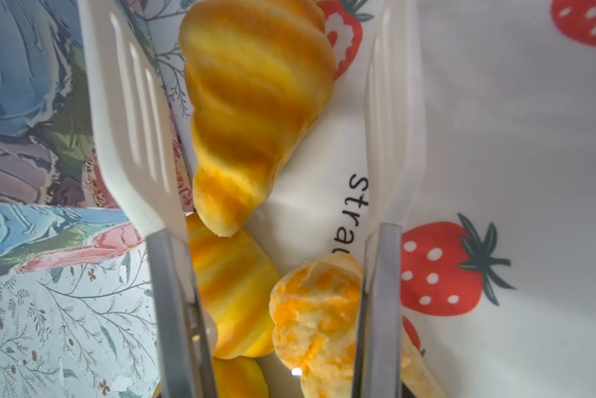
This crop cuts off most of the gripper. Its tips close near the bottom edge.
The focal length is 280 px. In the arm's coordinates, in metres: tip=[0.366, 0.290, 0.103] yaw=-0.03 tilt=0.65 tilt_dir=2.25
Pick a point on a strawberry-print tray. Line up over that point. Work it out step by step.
Strawberry-print tray: pixel (542, 251)
Spot straight below the gripper: (284, 383)
Offset right in the picture ≈ 0.093 m
Offset up in the picture ≈ 0.039 m
Picture right, in the arm's axes = (cos(yaw), sin(yaw)) = (cos(-0.03), sin(-0.03)) = (1.000, -0.030)
Picture up, in the arm's axes = (-sin(yaw), cos(yaw)) = (0.030, 1.000)
Move = offset right × picture right + offset up × picture up = 0.093 × (1.000, -0.030) + 0.039 × (0.030, 1.000) = (0.094, 0.036) m
Goal = tip + move = (0.366, 0.290) + (0.094, 0.036) = (0.460, 0.326) m
Length of the move = √(0.094² + 0.036²) = 0.101 m
Lined up before the move (within 0.02 m)? 0.101 ≥ 0.02, so no
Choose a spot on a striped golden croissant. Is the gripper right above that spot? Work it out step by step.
Striped golden croissant: pixel (255, 48)
Spot straight below the gripper: (284, 383)
Offset right in the picture ≈ -0.026 m
Offset up in the picture ≈ 0.125 m
Picture right, in the arm's axes = (cos(yaw), sin(yaw)) = (cos(-0.03), sin(-0.03)) = (1.000, -0.030)
Picture up, in the arm's axes = (-sin(yaw), cos(yaw)) = (0.030, 1.000)
Move = offset right × picture right + offset up × picture up = -0.026 × (1.000, -0.030) + 0.125 × (0.030, 1.000) = (-0.022, 0.126) m
Goal = tip + move = (0.366, 0.290) + (-0.022, 0.126) = (0.344, 0.416) m
Length of the move = √((-0.022)² + 0.126²) = 0.128 m
Lined up (within 0.02 m)? 0.128 ≥ 0.02, so no
